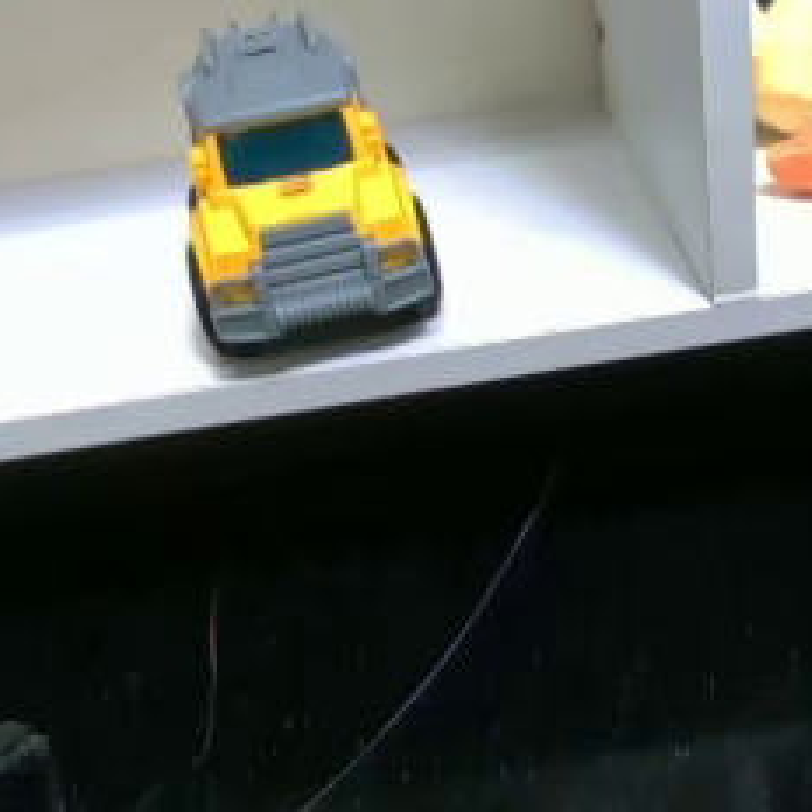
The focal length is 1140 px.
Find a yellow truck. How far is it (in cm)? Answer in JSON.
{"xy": [313, 232], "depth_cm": 28.3}
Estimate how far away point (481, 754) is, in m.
0.312
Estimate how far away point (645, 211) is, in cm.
35.4
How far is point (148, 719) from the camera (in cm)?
33.9
